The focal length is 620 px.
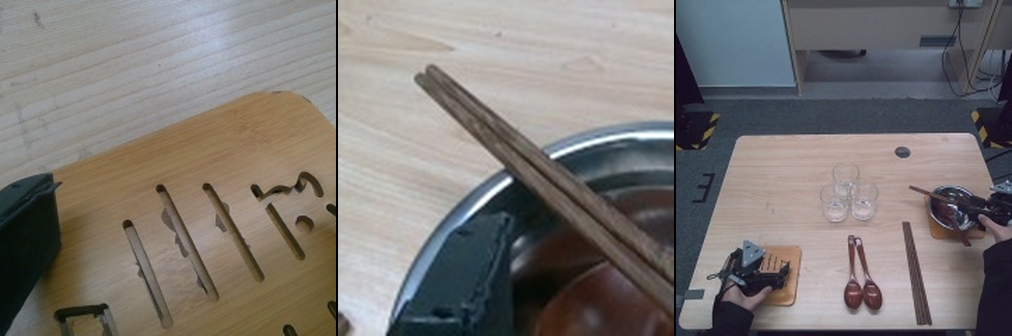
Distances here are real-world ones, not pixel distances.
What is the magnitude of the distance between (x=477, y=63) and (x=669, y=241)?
0.162m

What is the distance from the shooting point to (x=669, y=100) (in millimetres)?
269

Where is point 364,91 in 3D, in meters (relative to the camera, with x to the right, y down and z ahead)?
(-0.070, -0.038, 0.326)

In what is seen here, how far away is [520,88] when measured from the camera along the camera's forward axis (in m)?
0.298

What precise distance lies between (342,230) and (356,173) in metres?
0.032

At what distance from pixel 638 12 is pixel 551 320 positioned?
0.628 feet

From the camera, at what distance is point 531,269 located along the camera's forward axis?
0.649 ft

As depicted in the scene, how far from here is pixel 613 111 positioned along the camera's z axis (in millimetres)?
272

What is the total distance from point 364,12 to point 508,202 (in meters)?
0.227

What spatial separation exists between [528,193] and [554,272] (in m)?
0.028

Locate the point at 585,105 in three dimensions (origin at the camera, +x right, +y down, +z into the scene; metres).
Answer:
(0.037, -0.028, 0.279)

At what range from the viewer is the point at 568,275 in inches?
7.76

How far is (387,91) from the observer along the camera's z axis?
32.1 cm

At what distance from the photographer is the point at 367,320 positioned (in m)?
0.230

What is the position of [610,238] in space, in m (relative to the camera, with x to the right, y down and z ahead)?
(0.028, 0.019, 0.159)

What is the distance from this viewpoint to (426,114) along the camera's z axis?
0.302 meters

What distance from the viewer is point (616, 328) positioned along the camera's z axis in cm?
17.6

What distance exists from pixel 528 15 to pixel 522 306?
19.1cm
